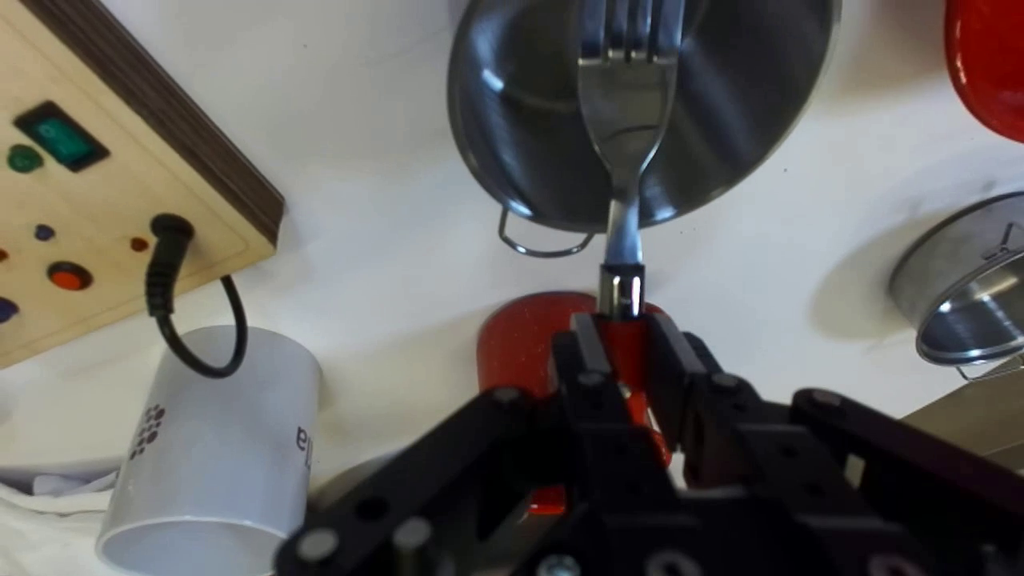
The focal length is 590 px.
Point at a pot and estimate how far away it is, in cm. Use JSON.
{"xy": [958, 274], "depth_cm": 27.9}
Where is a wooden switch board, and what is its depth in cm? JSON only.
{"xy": [80, 73], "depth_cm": 17.1}
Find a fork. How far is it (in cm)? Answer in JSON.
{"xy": [630, 29], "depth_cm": 15.2}
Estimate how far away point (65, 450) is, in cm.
36.2
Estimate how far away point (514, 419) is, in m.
0.113
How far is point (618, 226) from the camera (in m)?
0.164
